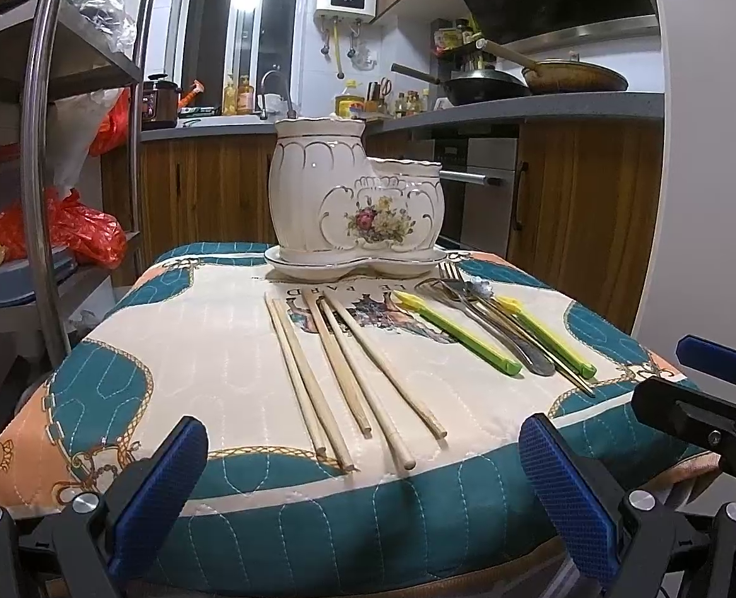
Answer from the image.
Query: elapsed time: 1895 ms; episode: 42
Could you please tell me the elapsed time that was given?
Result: 1895 ms
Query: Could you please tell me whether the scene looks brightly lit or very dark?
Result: Brightly lit
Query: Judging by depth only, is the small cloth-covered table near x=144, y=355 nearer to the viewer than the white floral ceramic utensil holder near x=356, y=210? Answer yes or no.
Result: Yes.
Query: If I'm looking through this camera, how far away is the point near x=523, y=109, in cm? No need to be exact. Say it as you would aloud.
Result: Sixty-nine centimetres.
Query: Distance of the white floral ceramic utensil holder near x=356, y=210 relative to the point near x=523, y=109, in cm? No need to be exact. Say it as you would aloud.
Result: Fifty-eight centimetres.
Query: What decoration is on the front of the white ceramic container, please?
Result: A bouquet of flowers
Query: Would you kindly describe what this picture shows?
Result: A gripper's view of a kitchen shows chopsticks and other utensils laid out on a cloth-covered surface in front of a white ceramic holder.
